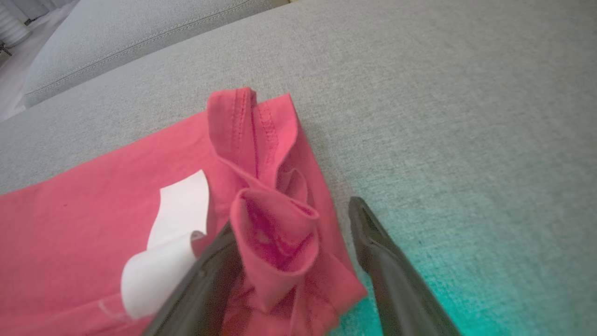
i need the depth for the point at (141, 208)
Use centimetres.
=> About 10.9 centimetres from the camera.
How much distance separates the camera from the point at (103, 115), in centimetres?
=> 17.7 centimetres.
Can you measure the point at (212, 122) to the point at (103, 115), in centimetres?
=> 14.2 centimetres or so.
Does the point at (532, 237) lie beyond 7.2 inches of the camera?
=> no
